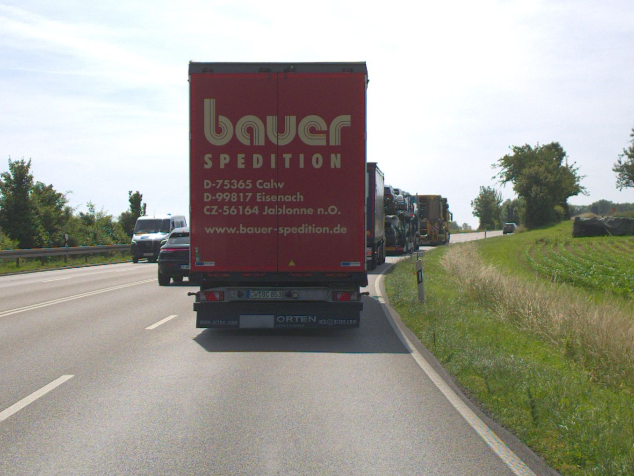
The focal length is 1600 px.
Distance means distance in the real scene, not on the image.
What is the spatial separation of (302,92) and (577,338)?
5340 mm

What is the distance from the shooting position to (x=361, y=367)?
58.8ft

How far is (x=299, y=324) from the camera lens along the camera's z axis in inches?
888

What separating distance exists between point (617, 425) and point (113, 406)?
172 inches

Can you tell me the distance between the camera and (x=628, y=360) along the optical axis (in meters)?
19.2

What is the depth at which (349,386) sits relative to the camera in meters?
15.7

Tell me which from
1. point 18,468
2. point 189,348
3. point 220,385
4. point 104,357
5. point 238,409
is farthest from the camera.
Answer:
point 189,348

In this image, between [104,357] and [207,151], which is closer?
[104,357]

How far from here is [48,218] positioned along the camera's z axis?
7464 cm

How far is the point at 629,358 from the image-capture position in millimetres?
19098

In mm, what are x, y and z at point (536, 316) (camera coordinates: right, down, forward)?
(3668, 1303, 26891)

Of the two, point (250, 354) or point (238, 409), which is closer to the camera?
point (238, 409)

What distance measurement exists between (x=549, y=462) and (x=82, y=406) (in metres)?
4.88

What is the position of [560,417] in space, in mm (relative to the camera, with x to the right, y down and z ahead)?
(1959, 1433, 12928)

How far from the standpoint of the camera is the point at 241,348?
2052 cm

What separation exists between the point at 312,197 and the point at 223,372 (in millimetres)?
5773

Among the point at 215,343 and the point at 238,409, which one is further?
the point at 215,343

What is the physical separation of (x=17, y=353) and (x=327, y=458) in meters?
9.60

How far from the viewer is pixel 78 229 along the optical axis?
7845 centimetres

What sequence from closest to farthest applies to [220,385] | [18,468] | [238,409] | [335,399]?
[18,468], [238,409], [335,399], [220,385]

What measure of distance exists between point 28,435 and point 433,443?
2989 millimetres

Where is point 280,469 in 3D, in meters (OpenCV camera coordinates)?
(-0.24, 1.48, 10.31)

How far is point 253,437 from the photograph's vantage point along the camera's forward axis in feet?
38.5
